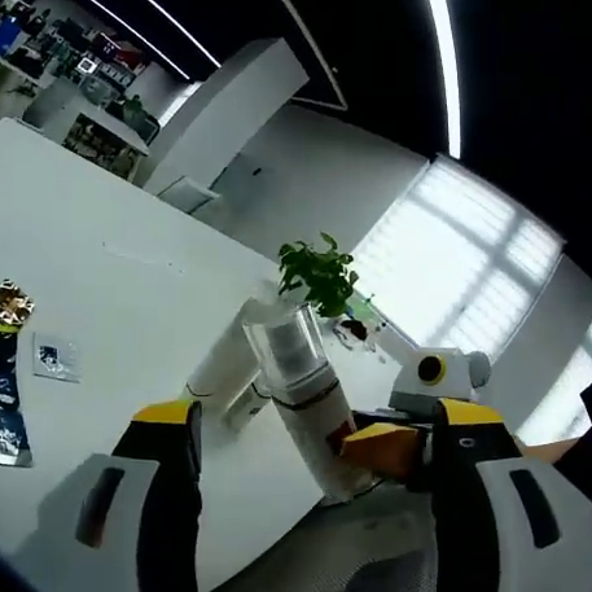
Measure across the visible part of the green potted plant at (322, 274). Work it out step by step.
True span: about 36.4 cm
Edges: (279, 252), (353, 290)
Span in the image = sqrt((353 - 279)^2 + (290 - 252)^2) = 83 px
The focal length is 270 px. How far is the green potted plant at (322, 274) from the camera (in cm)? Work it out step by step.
Distance from the camera = focal length * true span / span in the image = 270 * 36.4 / 83 = 118.4 cm
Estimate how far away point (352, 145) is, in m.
3.09
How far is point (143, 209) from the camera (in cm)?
79.2
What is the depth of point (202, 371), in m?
0.30
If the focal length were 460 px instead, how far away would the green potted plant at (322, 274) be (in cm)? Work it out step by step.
Distance from the camera = focal length * true span / span in the image = 460 * 36.4 / 83 = 201.7 cm
